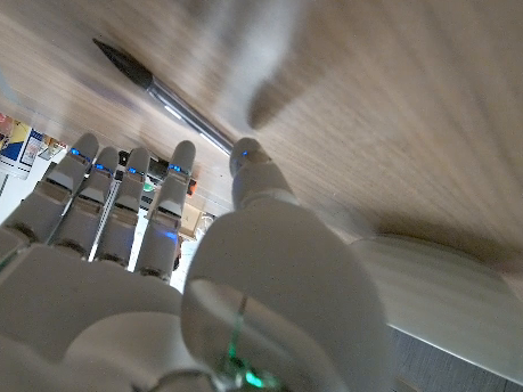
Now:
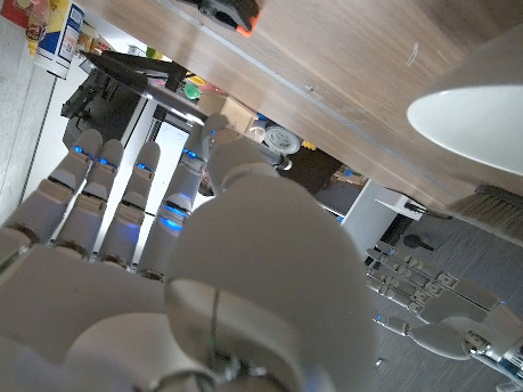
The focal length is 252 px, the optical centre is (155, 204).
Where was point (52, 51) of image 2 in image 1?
[14, 158]
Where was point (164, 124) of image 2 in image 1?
hidden
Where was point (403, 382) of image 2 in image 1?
out of view
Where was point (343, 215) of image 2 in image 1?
hidden
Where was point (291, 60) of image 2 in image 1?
[224, 200]
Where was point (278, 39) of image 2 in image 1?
[212, 191]
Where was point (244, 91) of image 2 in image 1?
[191, 201]
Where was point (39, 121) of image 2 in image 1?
out of view
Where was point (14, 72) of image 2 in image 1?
out of view
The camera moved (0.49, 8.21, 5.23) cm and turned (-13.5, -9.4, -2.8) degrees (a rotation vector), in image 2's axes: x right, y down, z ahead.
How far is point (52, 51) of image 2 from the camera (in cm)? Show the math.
Same point in image 1: (14, 158)
Lens distortion: small, but non-square pixels can throw off triangulation
Estimated depth ~ 78.2 cm
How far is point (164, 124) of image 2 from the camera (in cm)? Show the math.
Same point in image 1: hidden, so can't triangulate
Estimated depth ~ 211.6 cm
